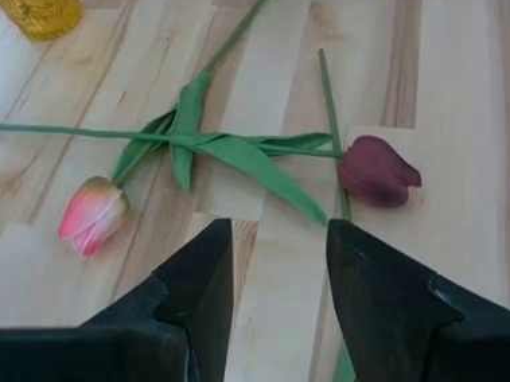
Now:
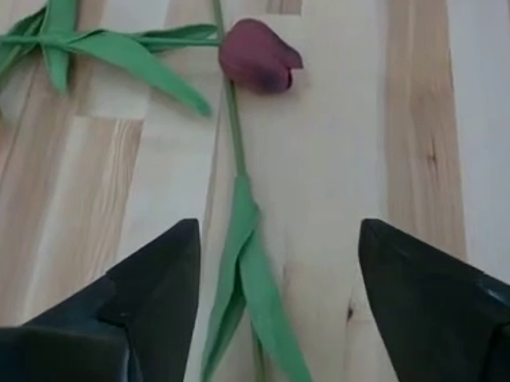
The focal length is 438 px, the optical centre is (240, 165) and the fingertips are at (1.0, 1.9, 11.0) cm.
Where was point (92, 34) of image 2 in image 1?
[217, 137]
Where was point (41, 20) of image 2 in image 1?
[170, 121]
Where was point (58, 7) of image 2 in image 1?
[186, 109]
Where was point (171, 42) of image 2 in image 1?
[290, 150]
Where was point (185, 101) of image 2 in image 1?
[300, 207]
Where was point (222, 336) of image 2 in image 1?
out of view
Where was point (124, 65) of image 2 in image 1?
[245, 169]
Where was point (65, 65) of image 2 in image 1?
[189, 164]
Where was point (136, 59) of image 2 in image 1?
[256, 164]
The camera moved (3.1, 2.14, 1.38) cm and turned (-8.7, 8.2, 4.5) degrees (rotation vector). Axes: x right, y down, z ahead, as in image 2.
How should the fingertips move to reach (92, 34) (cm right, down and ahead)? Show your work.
Same point in image 1: (217, 137)
Lens distortion: small
With the camera's turn undone = (217, 137) rotated by (8.7, -8.2, -4.5) degrees = (147, 72)
Shift in x = 147 - 92 = 55 px
Pixels from centre = 147 - 240 = -93 px
Depth = (focal length * move right - pixels from centre * move ahead) / shift = (438 * 3.1 - (-93) * 1.38) / 55 = (1357.8 - (-128.34)) / 55 = 1486.14 / 55 = 27.0 cm
Right of the camera = (x - centre x) * depth / focal length = (92 - 240) * 27.0 / 438 = -9.1 cm
Down from the camera = (y - centre y) * depth / focal length = (34 - 165) * 27.0 / 438 = -8.1 cm
From the fingertips = (right, down, depth) - fingertips = (-9.1, -8.1, 27.0) - (1.0, 1.9, 11.0) = (-10.1, -10.0, 16.0) cm
Would closing now pinch that exact spot? no
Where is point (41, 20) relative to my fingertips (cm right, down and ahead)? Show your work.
Same point in image 1: (170, 121)
Lens distortion: small
With the camera's turn undone = (170, 121) rotated by (8.7, -8.2, -4.5) degrees = (95, 58)
Shift in x = 95 - 41 = 54 px
Pixels from centre = 95 - 240 = -145 px
Depth = (focal length * move right - pixels from centre * move ahead) / shift = (438 * 3.1 - (-145) * 1.38) / 54 = (1357.8 - (-200.1)) / 54 = 1557.9 / 54 = 28.9 cm
Right of the camera ~ -13.3 cm
Down from the camera ~ -9.7 cm
From the fingertips = (right, down, depth) - fingertips = (-13.3, -9.7, 28.9) - (1.0, 1.9, 11.0) = (-14.3, -11.6, 17.9) cm
Would closing now pinch that exact spot? no
